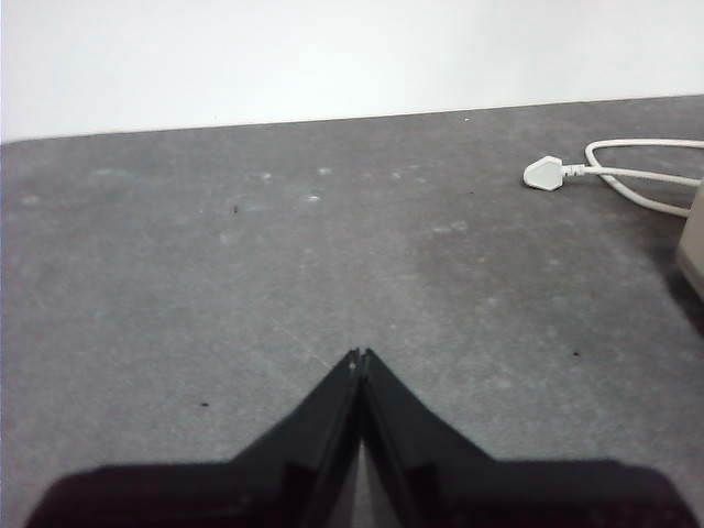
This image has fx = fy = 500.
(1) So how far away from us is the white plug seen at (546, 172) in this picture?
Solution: about 19.8 in
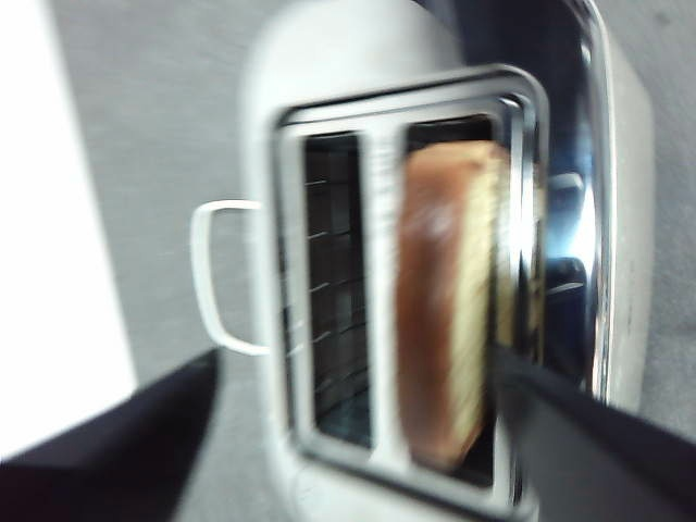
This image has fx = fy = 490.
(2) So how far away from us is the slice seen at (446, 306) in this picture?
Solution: about 5.6 in
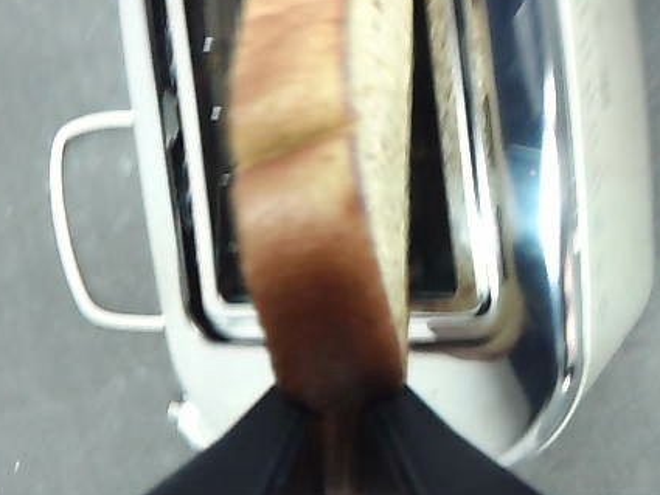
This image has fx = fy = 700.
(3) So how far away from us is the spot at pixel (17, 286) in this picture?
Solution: about 24.1 in
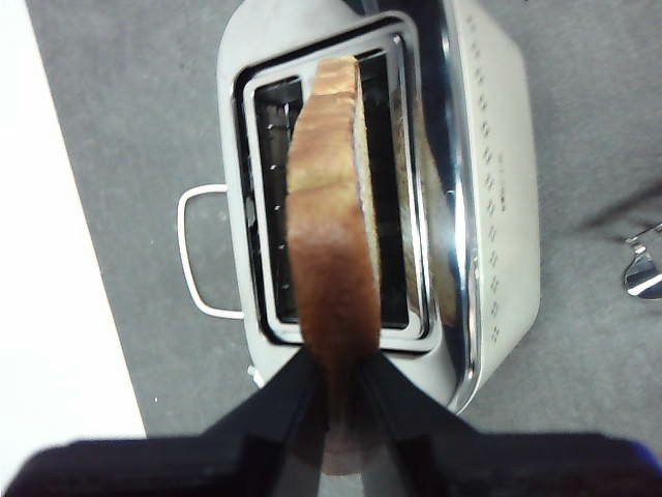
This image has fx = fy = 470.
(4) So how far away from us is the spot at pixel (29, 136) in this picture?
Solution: about 27.1 in
